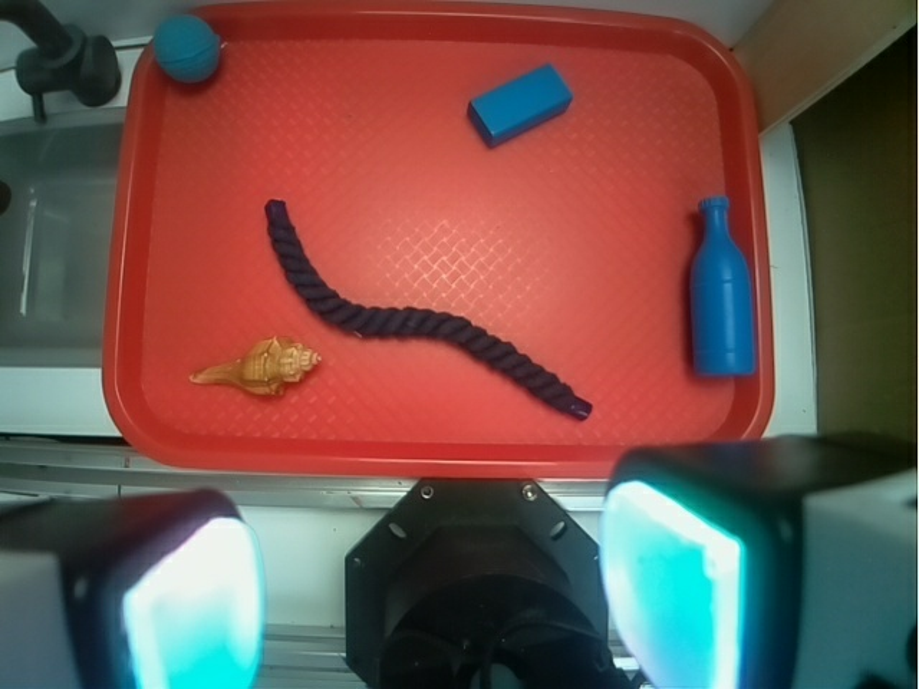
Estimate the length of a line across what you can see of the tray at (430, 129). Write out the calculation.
Physical size: about 40.6 cm
Opposite edges: (112, 236), (766, 241)
Size in pixels = sqrt((766 - 112)^2 + (241 - 236)^2) = 654 px
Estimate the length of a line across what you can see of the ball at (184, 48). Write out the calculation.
Physical size: about 4.1 cm
Opposite edges: (154, 48), (220, 48)
Size in pixels = 220 - 154 = 66 px
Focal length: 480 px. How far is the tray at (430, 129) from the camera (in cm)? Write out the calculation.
Distance from the camera = focal length * physical size / size in pixels = 480 * 40.6 / 654 = 29.8 cm
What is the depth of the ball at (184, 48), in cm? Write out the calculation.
Distance from the camera = focal length * physical size / size in pixels = 480 * 4.1 / 66 = 29.8 cm
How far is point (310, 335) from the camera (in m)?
0.288
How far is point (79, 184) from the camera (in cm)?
30.5
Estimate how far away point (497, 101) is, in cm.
28.8
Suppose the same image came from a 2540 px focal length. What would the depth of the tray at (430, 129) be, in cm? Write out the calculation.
Distance from the camera = focal length * physical size / size in pixels = 2540 * 40.6 / 654 = 157.7 cm
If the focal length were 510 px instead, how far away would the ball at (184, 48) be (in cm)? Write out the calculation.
Distance from the camera = focal length * physical size / size in pixels = 510 * 4.1 / 66 = 31.7 cm
